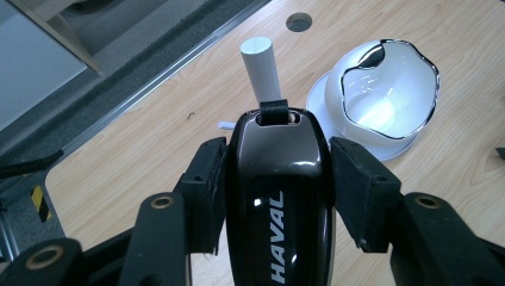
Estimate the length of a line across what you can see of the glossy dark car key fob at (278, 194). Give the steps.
Actual size ≈ 3.8 cm
Endpoints: (227, 196), (331, 193)
Size in the image = sqrt((331 - 227)^2 + (196 - 193)^2) = 104 px
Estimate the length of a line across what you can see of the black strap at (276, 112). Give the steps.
Actual size ≈ 1.1 cm
Endpoints: (261, 112), (288, 112)
Size in the image = 288 - 261 = 27 px
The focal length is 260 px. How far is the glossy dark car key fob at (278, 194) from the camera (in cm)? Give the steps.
Depth = focal length * actual size / size in the image = 260 * 3.8 / 104 = 9.5 cm
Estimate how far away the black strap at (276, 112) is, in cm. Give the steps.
Depth = focal length * actual size / size in the image = 260 * 1.1 / 27 = 10.6 cm
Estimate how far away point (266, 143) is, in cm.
9.7
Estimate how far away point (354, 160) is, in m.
0.084
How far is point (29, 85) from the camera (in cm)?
120.9
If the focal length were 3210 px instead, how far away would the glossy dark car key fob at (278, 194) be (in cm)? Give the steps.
Depth = focal length * actual size / size in the image = 3210 * 3.8 / 104 = 117.3 cm
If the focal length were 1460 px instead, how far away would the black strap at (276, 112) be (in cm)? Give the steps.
Depth = focal length * actual size / size in the image = 1460 * 1.1 / 27 = 59.5 cm
